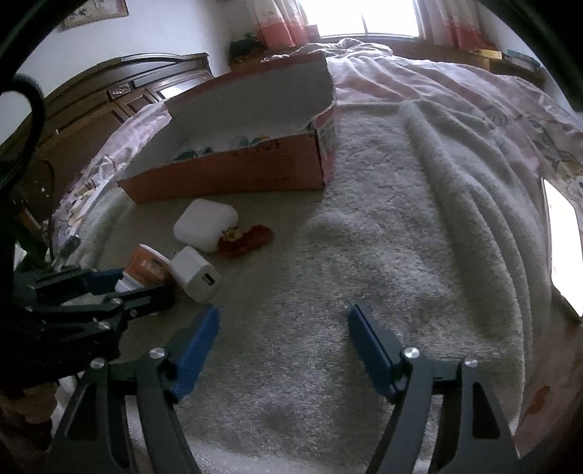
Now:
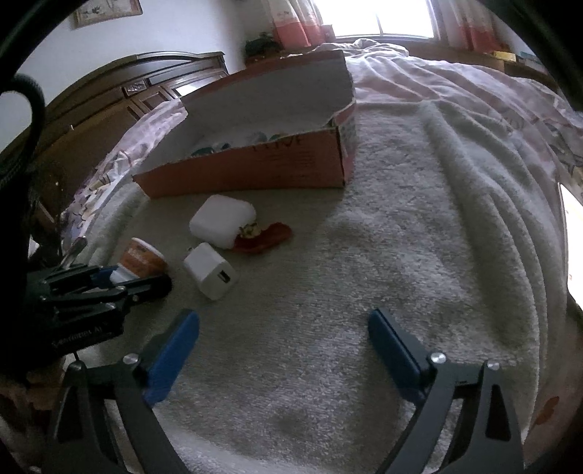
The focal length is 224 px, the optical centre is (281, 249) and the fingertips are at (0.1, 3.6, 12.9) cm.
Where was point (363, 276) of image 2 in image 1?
[343, 274]
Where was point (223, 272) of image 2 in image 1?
[207, 275]
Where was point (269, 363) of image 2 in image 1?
[255, 362]
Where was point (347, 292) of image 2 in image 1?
[327, 291]
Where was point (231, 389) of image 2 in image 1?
[220, 389]
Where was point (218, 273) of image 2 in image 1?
[202, 276]
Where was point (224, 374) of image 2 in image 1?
[212, 374]
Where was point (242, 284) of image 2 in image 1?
[226, 287]
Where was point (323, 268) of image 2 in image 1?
[303, 269]
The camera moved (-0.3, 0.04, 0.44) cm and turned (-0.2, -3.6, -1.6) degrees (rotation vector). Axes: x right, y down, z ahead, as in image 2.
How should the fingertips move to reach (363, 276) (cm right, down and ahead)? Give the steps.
Match in image 1: (343, 274)
Lens distortion: small
With the camera's turn undone = (343, 274) rotated by (0.2, 3.6, 1.6) degrees = (358, 276)
Disparity in x = 358 - 363 = -5 px, too small to triangulate
Depth by eye: about 12.6 cm
Right of the camera: about 4.8 cm
Down from the camera: about 1.6 cm
Offset = (right, down, depth) - fingertips = (4.8, 1.6, 12.6) - (0.1, 3.6, 12.9) = (4.7, -2.0, -0.3) cm
Between the fingers? no
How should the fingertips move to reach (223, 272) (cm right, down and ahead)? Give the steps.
Match in image 1: (207, 275)
Lens distortion: small
With the camera's turn undone = (207, 275) rotated by (0.2, 3.6, 1.6) degrees = (222, 272)
Disparity in x = 222 - 223 = -1 px, too small to triangulate
Depth by eye: about 14.5 cm
Right of the camera = (x - centre x) * depth / focal length = (223 - 281) * 14.5 / 224 = -3.8 cm
Down from the camera = (y - centre y) * depth / focal length = (272 - 249) * 14.5 / 224 = 1.5 cm
Offset = (right, down, depth) - fingertips = (-3.8, 1.5, 14.5) - (0.1, 3.6, 12.9) = (-3.9, -2.1, 1.6) cm
Between the fingers? no
